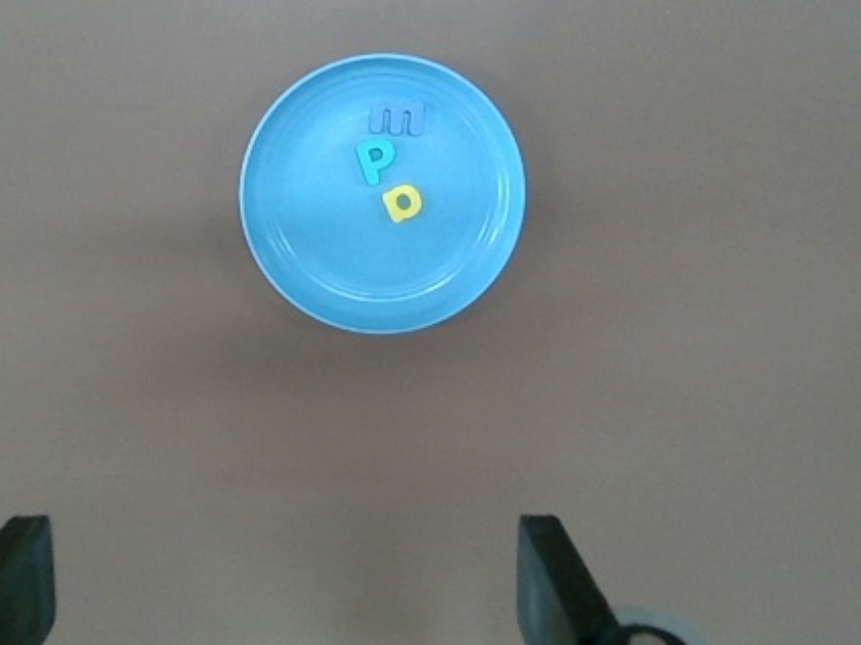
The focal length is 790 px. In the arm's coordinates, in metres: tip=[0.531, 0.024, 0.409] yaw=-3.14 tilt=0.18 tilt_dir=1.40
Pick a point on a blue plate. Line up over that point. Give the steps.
Blue plate: pixel (383, 180)
Spot straight below the gripper: (340, 172)
Offset right in the image ≈ 0.030 m
Offset up in the image ≈ -0.006 m
Image right, in the arm's axes = (cos(yaw), sin(yaw)) = (cos(-3.14), sin(-3.14)) = (-1.000, -0.002)
Image up, in the arm's axes = (-sin(yaw), cos(yaw)) = (0.002, -1.000)
Move = offset right × image right + offset up × image up = 0.030 × (-1.000, -0.002) + (-0.006) × (0.002, -1.000) = (-0.030, 0.006) m
New position = tip + move = (0.531, 0.024) + (-0.030, 0.006) = (0.501, 0.030) m
Length of the move = √((-0.030)² + 0.006²) = 0.031 m
Lined up to begin with (within 0.02 m)? 0.031 ≥ 0.02, so no
